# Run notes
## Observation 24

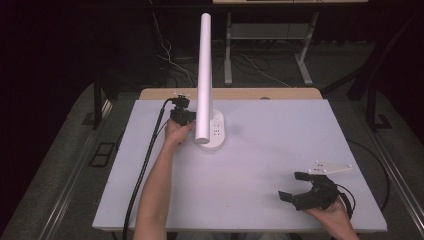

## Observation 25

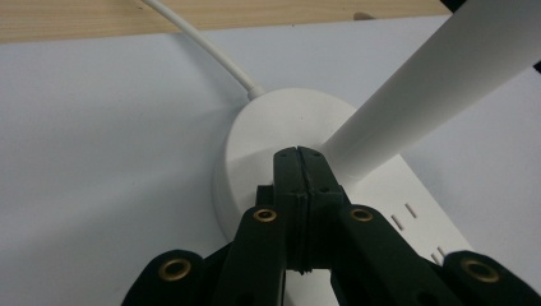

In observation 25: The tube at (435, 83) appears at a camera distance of 7.3 cm.
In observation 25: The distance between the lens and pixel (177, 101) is 15.4 cm.
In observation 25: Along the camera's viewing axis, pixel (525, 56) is 6.1 cm out.
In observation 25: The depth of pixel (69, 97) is 13.4 cm.
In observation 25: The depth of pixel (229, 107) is 16.5 cm.
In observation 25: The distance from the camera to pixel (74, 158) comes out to 12.2 cm.
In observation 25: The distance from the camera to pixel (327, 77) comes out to 21.3 cm.
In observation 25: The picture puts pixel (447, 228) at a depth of 13.8 cm.
